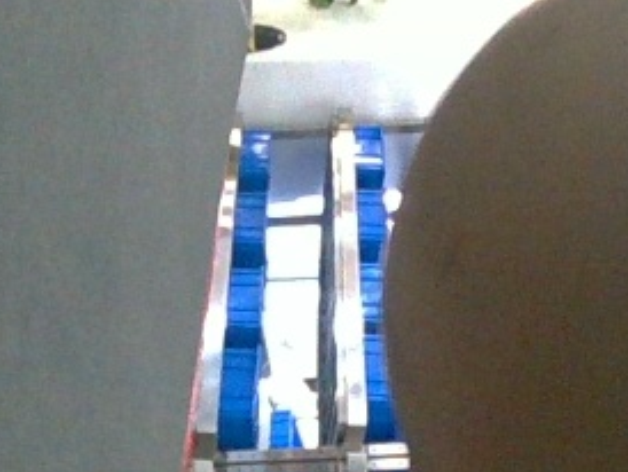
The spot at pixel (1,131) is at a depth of 47 cm.
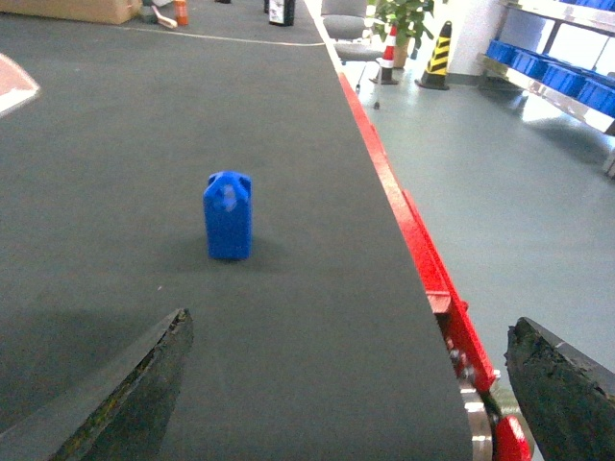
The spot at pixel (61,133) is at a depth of 65 cm.
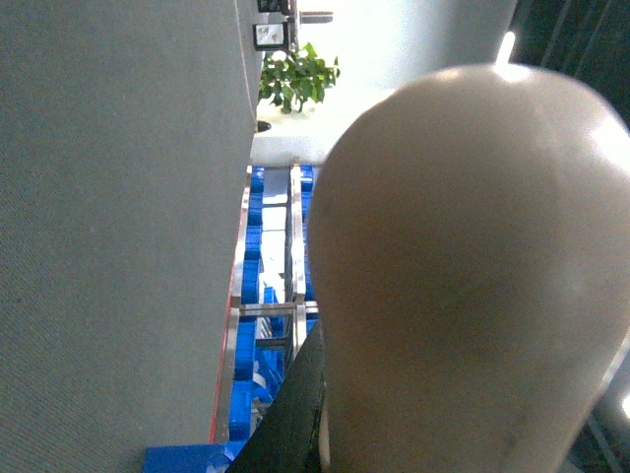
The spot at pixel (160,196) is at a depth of 48 cm.
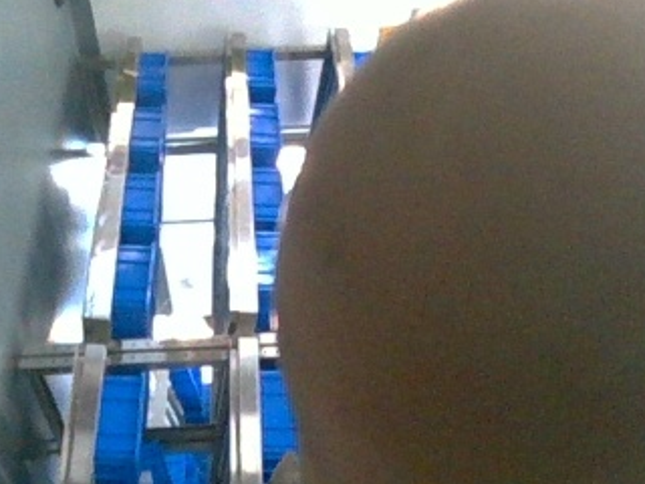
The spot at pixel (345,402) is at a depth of 6 cm.
